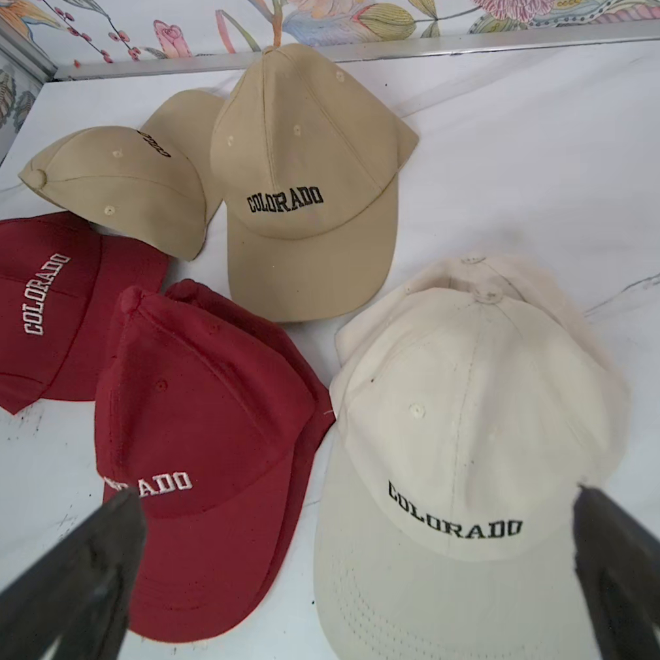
From the camera's view, to catch the collapsed tan cap at (129, 178) before it topples sideways into the brim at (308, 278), put the support on its right or left side? Answer: right
If the collapsed tan cap at (129, 178) were moved slightly leftward in the frame, would it get farther from the brim in the image? Answer: yes
Suppose the wrist-camera picture is spun 180 degrees. Of the brim or the collapsed tan cap at (129, 178), which ends up closer to the image's top? Answer: the brim
A person stands in front of the camera, facing it. Which of their hands, left or right, is farther from the red cap at (208, 409)? Answer: left
With col = int(2 * x / width), which index would the red cap at (208, 409) get, column 0 or column 1? Answer: column 0
